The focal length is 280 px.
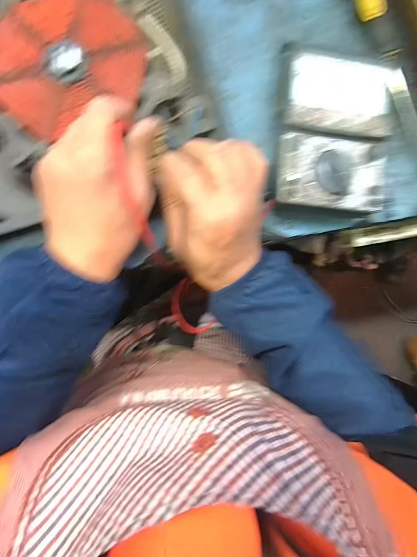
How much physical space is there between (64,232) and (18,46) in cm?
20.2

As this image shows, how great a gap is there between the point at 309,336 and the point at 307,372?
38 mm

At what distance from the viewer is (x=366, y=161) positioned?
0.300 m

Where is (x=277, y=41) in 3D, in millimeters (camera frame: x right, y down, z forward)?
(82, -281, 337)

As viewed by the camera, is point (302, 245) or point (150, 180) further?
point (302, 245)

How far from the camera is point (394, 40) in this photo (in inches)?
12.79

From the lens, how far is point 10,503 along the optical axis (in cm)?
17.1

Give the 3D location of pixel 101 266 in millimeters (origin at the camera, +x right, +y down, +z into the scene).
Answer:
(-88, -9, 233)

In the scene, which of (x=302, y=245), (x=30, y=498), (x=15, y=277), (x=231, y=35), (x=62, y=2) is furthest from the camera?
(x=302, y=245)

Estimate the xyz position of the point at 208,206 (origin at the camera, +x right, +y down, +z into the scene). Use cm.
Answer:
(0.0, -5.7, 22.6)

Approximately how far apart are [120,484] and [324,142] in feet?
1.117

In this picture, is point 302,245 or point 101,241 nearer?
point 101,241

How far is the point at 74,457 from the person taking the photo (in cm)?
19.2

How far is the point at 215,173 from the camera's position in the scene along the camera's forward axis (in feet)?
0.768

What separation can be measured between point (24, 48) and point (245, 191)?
0.821 feet

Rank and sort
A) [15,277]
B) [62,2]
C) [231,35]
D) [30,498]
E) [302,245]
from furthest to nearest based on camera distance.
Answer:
1. [302,245]
2. [231,35]
3. [62,2]
4. [15,277]
5. [30,498]

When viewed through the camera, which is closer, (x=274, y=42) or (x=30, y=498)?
(x=30, y=498)

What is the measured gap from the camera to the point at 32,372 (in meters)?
0.234

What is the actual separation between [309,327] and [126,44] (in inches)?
12.94

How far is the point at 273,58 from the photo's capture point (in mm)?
336

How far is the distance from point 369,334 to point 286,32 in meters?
1.176

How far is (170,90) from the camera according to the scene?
0.280 meters

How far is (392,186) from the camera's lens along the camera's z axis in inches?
13.47
